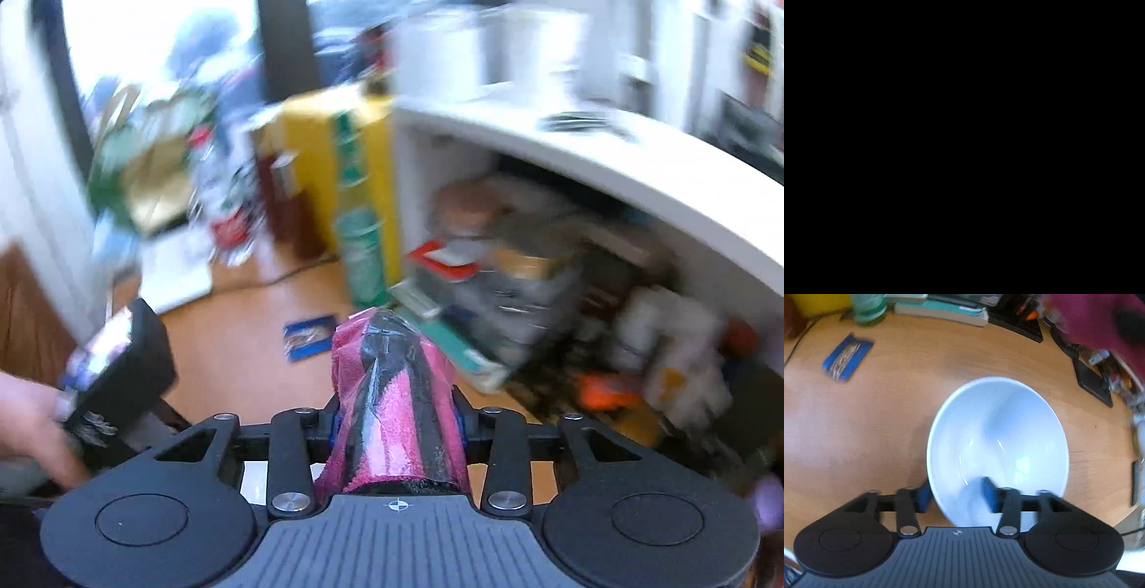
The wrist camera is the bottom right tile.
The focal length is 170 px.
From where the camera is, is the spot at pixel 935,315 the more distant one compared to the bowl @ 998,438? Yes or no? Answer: Yes.
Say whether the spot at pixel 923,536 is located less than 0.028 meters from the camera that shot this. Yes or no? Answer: No.
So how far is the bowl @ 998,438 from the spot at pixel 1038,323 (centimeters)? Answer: That's roughly 29.4 centimeters.
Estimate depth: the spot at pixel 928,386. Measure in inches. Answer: Around 7.7 inches.
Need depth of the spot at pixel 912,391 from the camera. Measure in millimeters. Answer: Its depth is about 189 millimeters.
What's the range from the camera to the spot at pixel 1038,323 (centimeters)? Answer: 26.7 centimeters from the camera.
